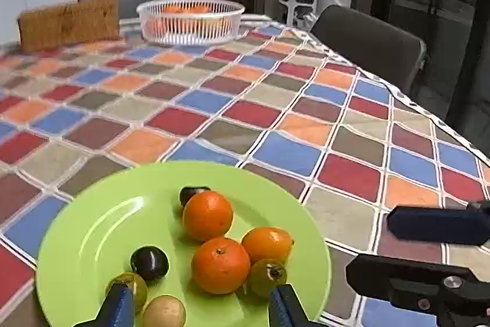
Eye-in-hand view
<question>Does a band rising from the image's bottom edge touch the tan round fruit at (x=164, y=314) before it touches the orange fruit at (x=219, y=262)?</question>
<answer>yes</answer>
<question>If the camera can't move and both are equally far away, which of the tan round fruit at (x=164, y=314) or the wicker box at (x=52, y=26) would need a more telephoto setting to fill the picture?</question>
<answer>the tan round fruit</answer>
